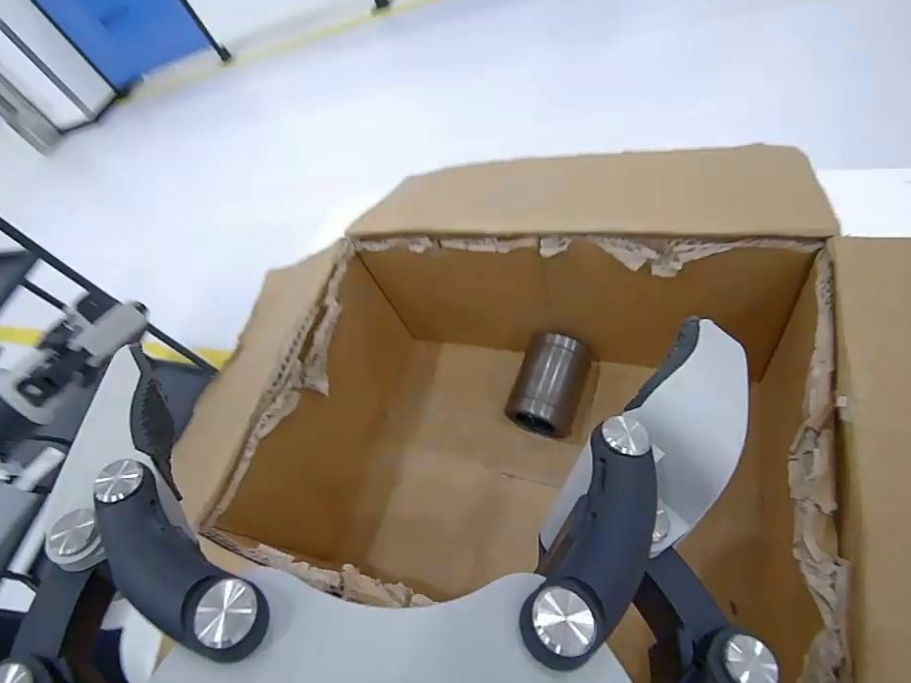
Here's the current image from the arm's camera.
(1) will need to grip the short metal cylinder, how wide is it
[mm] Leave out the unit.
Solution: 52
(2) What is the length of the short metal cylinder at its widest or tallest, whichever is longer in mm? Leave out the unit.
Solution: 84
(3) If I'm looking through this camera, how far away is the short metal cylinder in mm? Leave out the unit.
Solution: 359
